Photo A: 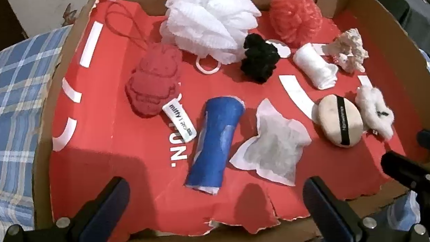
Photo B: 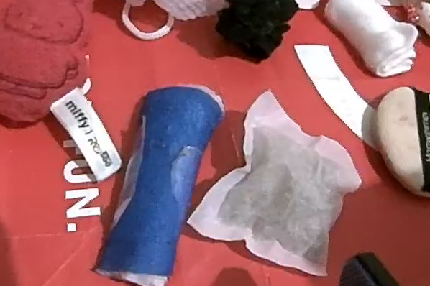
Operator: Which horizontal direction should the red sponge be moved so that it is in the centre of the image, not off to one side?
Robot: Right.
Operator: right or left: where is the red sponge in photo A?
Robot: Right.
